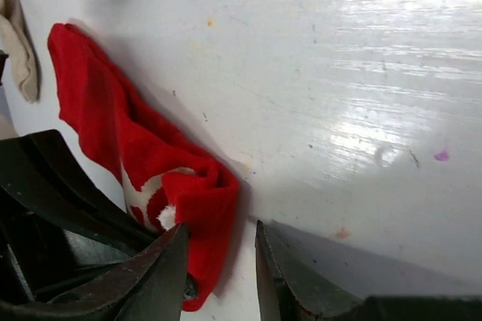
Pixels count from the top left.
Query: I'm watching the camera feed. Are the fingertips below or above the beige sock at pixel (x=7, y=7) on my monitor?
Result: In the picture, the fingertips are below the beige sock at pixel (x=7, y=7).
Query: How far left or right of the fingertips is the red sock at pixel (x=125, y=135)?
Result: Around 0.046 metres to the left.
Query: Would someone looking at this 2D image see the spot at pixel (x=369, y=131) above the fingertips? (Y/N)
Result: Y.
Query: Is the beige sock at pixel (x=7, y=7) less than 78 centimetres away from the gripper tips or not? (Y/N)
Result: Y
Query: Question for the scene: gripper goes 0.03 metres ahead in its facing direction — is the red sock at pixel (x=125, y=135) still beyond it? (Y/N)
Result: Y
